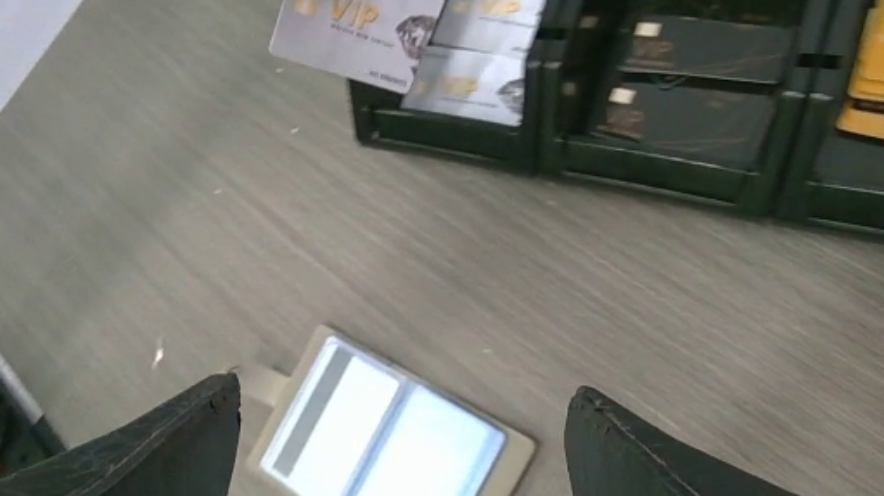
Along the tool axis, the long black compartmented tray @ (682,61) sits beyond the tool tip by twenty-seven centimetres.
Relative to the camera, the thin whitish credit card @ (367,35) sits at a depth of thirty-three centimetres.
